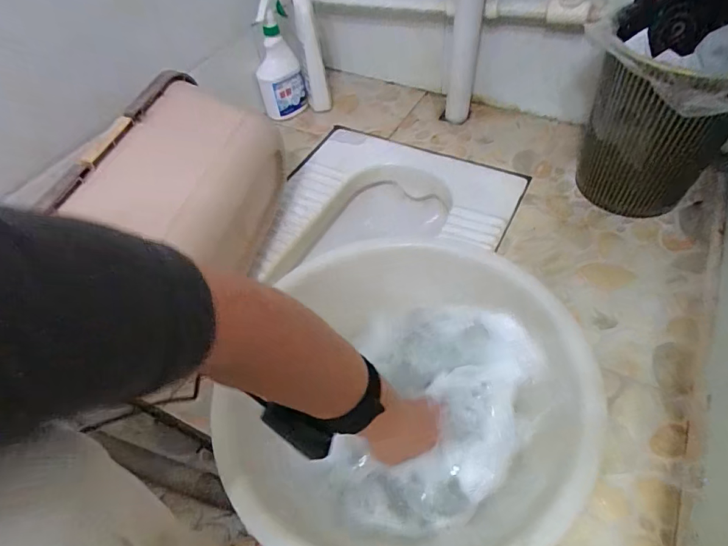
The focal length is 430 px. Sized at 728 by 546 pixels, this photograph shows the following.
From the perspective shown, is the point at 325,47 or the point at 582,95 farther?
the point at 325,47

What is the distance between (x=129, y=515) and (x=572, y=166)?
82.9 cm

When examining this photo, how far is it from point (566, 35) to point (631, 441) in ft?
2.302

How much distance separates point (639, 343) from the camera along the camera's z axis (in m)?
0.555

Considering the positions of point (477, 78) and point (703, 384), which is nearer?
point (703, 384)

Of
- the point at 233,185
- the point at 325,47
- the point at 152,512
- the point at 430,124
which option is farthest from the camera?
the point at 325,47

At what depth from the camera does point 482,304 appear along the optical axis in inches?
20.33

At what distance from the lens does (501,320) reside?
1.657 feet

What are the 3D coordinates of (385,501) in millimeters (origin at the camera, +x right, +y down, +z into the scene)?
(23, 238, 432)

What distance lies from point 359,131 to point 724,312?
0.718 metres

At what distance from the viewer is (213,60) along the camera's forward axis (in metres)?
0.816

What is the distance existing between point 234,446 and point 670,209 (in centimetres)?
74.3

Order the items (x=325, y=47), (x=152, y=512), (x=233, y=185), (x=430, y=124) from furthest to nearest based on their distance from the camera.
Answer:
1. (x=325, y=47)
2. (x=430, y=124)
3. (x=233, y=185)
4. (x=152, y=512)

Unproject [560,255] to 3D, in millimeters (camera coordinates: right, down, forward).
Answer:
(317, -27, 678)

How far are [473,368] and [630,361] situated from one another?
0.745 feet

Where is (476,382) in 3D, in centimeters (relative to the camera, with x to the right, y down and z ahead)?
(13.2, 12.8, 48.8)

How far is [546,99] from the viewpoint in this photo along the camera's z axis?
2.944 feet

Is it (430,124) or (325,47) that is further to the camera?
(325,47)

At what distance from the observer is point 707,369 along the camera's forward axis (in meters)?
0.517

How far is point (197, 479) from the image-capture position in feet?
1.909

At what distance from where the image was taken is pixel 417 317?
541 millimetres

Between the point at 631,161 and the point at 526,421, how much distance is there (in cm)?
45.9

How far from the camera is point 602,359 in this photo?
0.546m
